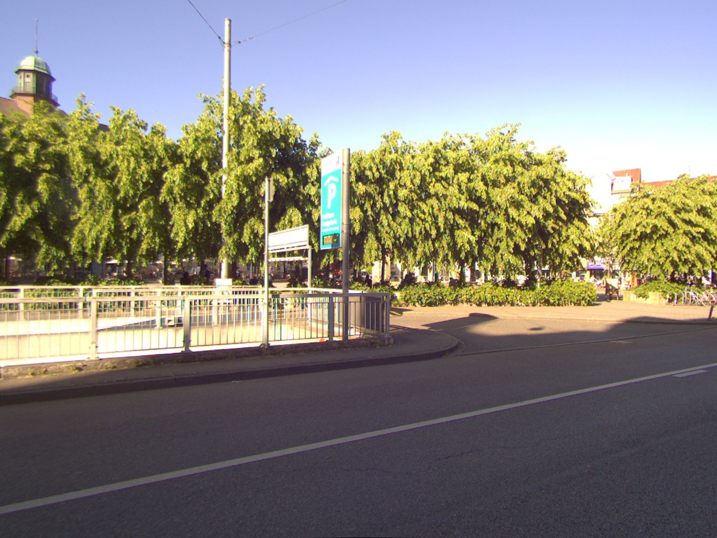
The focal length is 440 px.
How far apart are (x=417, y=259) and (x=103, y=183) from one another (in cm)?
1397

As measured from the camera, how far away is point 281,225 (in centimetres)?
1670

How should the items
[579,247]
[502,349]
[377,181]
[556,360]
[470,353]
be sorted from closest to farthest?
[556,360], [470,353], [502,349], [377,181], [579,247]

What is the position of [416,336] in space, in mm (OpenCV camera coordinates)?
(1357, 1502, 10243)

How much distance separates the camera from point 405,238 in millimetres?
18945

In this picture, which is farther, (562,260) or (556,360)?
(562,260)

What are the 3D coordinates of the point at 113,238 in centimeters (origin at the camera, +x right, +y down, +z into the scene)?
(-894, -106, 1625)

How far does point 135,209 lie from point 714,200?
1157 inches

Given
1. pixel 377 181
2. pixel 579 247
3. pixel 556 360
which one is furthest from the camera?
pixel 579 247

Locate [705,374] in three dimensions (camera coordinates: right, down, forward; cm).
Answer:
(532, 155, 667)

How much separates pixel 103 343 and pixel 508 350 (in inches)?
357

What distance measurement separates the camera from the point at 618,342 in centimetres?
1056

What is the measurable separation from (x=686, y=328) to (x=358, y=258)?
11.5 m

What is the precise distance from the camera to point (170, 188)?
52.2ft

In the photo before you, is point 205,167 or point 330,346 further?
point 205,167

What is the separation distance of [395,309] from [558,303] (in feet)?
28.3

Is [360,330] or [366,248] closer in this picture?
[360,330]

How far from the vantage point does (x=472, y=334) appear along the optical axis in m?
11.4

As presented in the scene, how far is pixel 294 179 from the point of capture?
58.9 ft

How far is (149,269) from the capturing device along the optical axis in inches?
2569

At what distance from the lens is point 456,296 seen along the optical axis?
789 inches

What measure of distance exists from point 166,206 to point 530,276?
17.0 m

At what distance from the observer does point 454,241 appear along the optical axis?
20.6m
